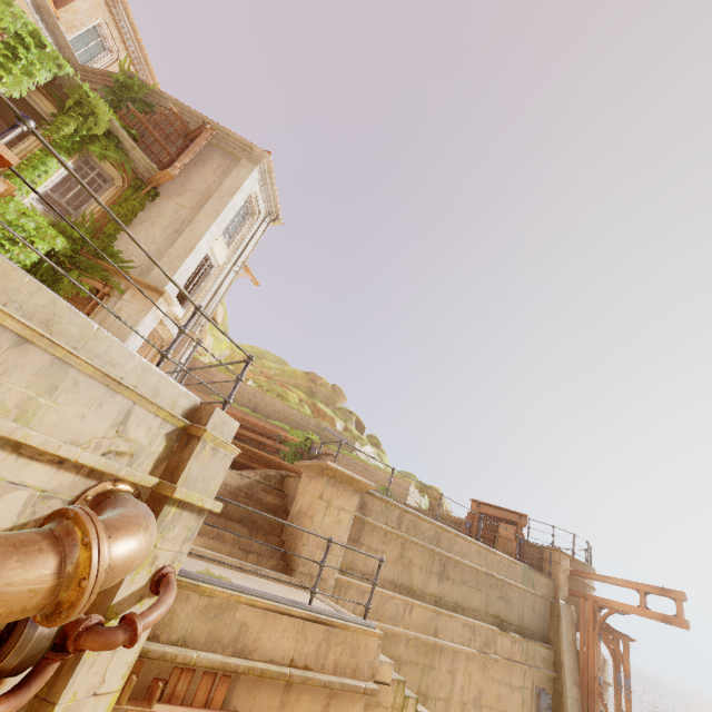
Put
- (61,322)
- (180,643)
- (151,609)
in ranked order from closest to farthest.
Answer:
1. (61,322)
2. (151,609)
3. (180,643)

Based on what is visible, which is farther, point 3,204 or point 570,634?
point 570,634

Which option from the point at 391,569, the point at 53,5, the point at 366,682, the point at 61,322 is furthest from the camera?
the point at 53,5

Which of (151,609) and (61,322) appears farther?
(151,609)

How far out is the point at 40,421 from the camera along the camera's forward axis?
112 inches

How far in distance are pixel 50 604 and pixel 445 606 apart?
1086cm

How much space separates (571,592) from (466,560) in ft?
20.4

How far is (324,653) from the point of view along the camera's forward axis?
5227 mm

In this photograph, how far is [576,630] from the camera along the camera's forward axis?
13.6 meters

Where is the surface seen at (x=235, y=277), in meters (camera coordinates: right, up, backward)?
(-5.71, 3.71, -16.83)

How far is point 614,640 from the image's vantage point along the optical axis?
1509 cm

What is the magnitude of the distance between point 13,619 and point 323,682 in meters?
4.46

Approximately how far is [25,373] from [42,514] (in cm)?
119

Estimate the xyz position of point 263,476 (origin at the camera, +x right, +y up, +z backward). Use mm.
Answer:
(-2754, -3579, -10555)

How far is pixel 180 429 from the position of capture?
4.09m

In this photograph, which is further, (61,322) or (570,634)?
(570,634)

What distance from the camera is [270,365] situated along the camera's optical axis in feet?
104

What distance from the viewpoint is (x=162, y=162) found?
14359 mm

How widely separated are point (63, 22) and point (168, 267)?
473 inches

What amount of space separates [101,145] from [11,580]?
50.5 ft

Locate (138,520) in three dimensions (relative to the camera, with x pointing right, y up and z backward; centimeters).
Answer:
(-179, -135, -293)

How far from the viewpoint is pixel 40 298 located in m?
2.85

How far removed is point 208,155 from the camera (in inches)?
619
